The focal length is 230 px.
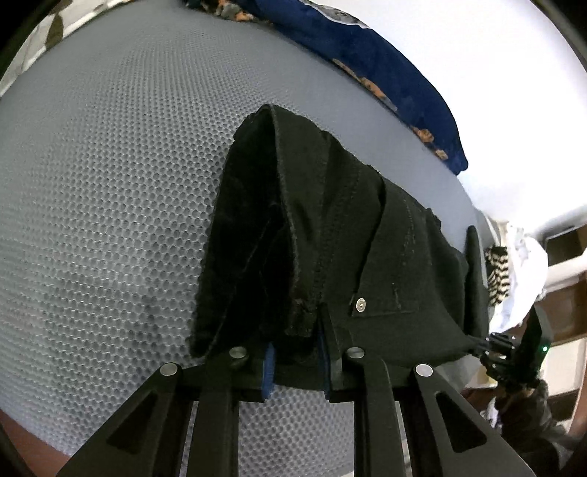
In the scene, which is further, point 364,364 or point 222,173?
point 222,173

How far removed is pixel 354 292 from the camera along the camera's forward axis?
17.3 centimetres

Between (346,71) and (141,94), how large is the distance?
0.369 metres

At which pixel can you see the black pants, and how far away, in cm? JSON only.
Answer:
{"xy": [331, 221], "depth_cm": 15.6}

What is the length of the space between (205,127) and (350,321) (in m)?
0.202

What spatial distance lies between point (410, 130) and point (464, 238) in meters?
0.307

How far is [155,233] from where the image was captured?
12.9 cm

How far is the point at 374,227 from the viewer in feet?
0.617

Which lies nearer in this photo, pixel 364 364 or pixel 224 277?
pixel 364 364

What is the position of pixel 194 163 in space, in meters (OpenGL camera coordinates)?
(-0.076, 0.058, -0.156)

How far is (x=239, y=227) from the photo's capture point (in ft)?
0.494

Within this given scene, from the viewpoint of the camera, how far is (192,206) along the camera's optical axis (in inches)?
5.85

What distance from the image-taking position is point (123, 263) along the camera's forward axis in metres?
0.112

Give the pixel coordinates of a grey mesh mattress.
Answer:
(109, 184)

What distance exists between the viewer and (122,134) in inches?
5.02

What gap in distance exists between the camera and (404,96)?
360 mm

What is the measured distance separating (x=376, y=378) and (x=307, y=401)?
0.400ft

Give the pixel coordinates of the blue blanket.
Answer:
[368, 54]

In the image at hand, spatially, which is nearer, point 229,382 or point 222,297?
point 229,382

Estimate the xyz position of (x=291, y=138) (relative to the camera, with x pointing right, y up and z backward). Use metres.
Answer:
(-0.001, 0.056, -0.119)
